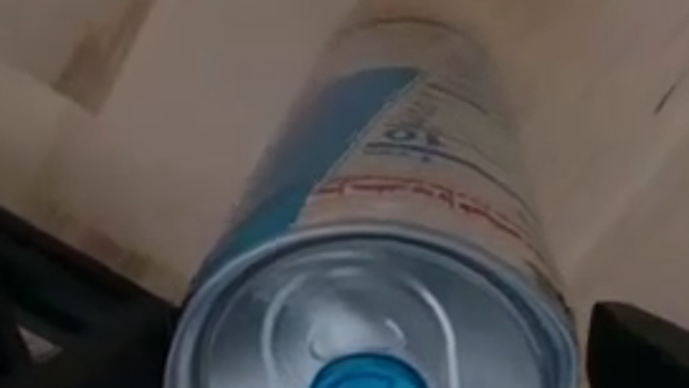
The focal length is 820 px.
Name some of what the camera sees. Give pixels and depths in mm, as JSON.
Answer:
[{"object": "slim silver can", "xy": [373, 358], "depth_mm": 98}]

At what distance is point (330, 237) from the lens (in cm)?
9.7

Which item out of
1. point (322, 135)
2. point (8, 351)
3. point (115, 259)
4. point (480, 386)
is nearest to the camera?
point (480, 386)

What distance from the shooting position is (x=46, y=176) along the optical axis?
0.792 ft

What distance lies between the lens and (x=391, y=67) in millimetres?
169

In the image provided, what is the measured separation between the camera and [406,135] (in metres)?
0.125

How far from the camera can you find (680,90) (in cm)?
22.0

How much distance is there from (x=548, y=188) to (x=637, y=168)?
0.97 inches

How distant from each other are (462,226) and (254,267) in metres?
0.025

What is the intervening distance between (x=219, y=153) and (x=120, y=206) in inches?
1.41

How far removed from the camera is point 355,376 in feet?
0.320

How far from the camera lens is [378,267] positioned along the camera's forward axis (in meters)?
0.097

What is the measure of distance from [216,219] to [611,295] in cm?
11.9

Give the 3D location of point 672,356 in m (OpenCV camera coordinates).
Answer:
(0.035, 0.017, 0.087)

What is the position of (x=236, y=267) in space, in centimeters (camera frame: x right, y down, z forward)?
(-1.3, 0.9, 9.7)

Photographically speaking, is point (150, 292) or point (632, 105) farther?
point (150, 292)

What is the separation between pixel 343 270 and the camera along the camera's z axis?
9.7cm
